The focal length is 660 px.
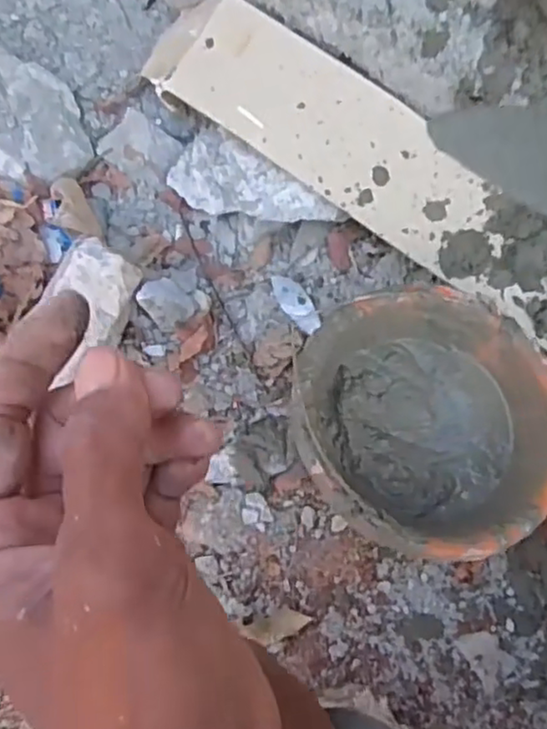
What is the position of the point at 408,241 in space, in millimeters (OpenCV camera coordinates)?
(154, -139, 758)

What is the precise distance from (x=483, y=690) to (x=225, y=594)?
279 mm

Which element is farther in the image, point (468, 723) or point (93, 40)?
point (93, 40)

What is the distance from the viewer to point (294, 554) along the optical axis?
0.711m

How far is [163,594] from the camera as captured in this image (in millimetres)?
155

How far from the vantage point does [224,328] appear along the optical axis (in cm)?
84.2

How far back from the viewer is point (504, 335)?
653 mm

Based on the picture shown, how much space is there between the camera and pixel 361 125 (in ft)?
2.523

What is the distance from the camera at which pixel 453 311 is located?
2.158 ft

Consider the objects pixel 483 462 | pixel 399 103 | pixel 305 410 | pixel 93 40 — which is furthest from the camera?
pixel 93 40

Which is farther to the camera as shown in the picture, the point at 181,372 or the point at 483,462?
the point at 181,372

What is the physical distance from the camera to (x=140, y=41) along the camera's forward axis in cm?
97.0

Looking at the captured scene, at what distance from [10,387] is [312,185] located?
62.8 cm

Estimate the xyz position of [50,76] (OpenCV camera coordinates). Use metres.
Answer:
(-0.309, -0.398, 0.929)

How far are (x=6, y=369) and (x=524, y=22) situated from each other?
615 mm

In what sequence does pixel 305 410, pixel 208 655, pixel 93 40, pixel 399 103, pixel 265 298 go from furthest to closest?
1. pixel 93 40
2. pixel 265 298
3. pixel 399 103
4. pixel 305 410
5. pixel 208 655

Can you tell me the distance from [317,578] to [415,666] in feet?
0.433

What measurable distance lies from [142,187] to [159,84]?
0.440 feet

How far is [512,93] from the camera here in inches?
25.70

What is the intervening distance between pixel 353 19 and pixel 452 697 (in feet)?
2.335

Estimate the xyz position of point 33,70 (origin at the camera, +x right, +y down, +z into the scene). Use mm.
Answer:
(-330, -403, 921)

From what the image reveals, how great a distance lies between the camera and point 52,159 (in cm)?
88.0
